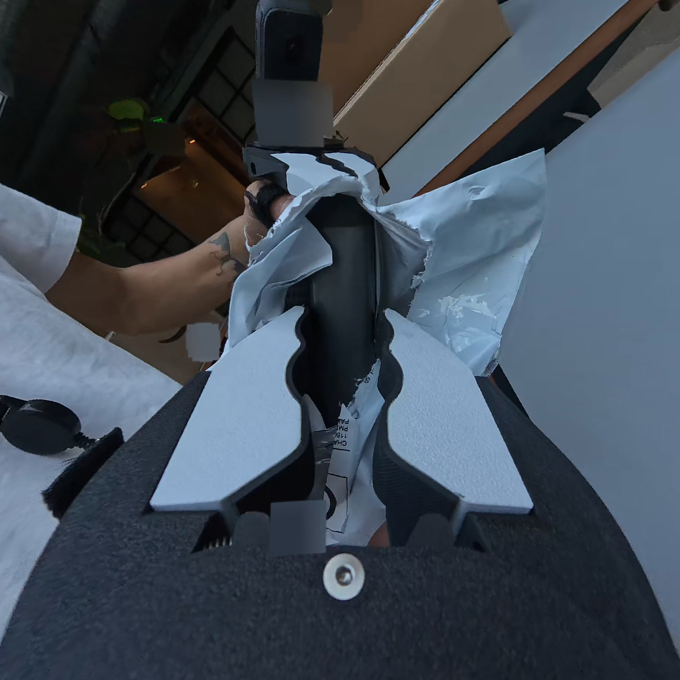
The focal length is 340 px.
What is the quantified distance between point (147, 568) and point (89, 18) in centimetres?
398.2

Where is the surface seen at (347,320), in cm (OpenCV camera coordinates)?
(0.3, -0.8, 12.6)

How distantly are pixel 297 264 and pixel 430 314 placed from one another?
0.175 feet

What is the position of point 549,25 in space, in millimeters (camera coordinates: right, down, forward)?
(411, -614, 651)

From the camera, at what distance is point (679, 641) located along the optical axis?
193 millimetres

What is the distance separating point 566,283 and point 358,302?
38.2 centimetres

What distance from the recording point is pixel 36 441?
214 mm

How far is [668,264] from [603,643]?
41.6 cm

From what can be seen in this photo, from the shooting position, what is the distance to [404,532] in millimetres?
106

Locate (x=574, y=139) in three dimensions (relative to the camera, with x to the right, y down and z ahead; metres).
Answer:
(0.392, -0.335, 0.556)

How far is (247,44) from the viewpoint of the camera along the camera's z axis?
4509mm

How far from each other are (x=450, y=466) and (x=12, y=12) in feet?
10.99

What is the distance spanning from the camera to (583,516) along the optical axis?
0.196ft

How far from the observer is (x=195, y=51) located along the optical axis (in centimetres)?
453.1

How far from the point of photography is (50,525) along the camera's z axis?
20.0cm

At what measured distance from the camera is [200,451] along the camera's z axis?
2.82 inches

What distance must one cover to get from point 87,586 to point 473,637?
0.06 m

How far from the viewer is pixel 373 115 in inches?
35.16
